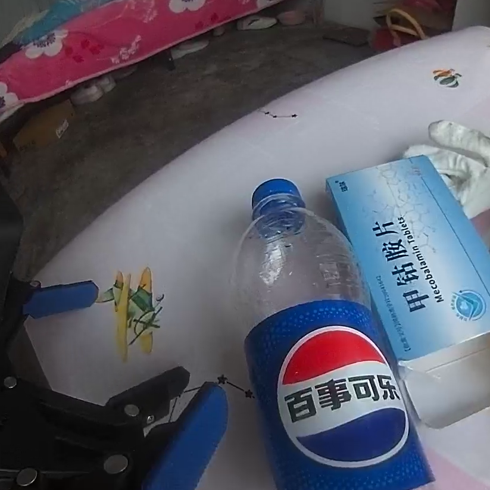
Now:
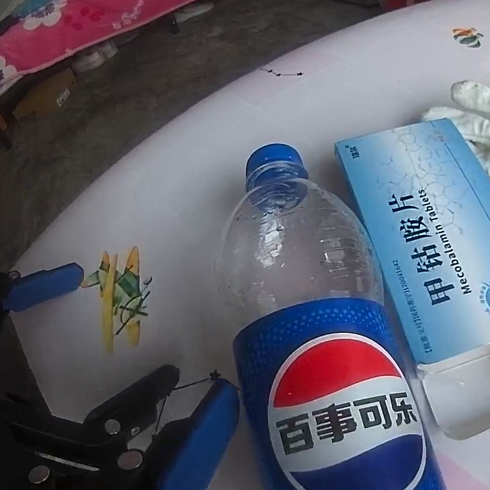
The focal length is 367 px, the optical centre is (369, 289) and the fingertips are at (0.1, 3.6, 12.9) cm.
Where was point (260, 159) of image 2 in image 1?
[264, 192]
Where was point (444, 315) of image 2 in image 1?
[420, 320]
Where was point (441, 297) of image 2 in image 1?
[418, 305]
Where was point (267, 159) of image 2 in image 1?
[271, 191]
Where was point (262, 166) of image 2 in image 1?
[267, 198]
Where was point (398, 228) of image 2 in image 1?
[381, 249]
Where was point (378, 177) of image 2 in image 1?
[364, 207]
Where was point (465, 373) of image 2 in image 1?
[441, 370]
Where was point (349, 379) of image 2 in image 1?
[344, 361]
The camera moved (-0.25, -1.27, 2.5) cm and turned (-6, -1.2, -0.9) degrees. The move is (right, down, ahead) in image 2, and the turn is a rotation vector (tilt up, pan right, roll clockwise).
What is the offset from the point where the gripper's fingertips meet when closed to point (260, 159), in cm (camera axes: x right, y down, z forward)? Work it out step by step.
Same point in image 1: (264, 192)
Lens distortion: too large to triangulate
Estimated depth ≈ 15.3 cm
Right of the camera ≈ -4.9 cm
Down from the camera ≈ -5.8 cm
Offset = (right, down, depth) − fingertips = (-4.9, -5.8, 15.3) − (0.1, 3.6, 12.9) = (-5.0, -9.4, 2.4) cm
Would closing now pinch that exact spot? no
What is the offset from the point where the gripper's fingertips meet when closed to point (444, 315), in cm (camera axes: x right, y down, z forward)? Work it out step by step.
Same point in image 1: (420, 320)
Lens distortion: small
Without the rotation = (420, 320) rotated by (6, 1.2, 0.9) degrees = (427, 282)
Disparity in y = 282 − 315 = -33 px
Pixels from centre = 282 − 289 = -7 px
Depth = (focal length × move down − pixels from centre × move ahead) ÷ disparity = (367 × (-1.27) − (-7) × 2.5) ÷ (-33) = (-466.09 − (-17.5)) ÷ (-33) = -448.59 ÷ (-33) = 13.6 cm
Right of the camera = (x − centre x) × depth ÷ focal length = (444 − 369) × 13.6 ÷ 367 = 2.8 cm
Down from the camera = (y − centre y) × depth ÷ focal length = (315 − 289) × 13.6 ÷ 367 = 1.0 cm
Offset = (right, down, depth) − fingertips = (2.8, 1.0, 13.6) − (0.1, 3.6, 12.9) = (2.7, -2.6, 0.7) cm
Would closing now pinch that exact spot? no
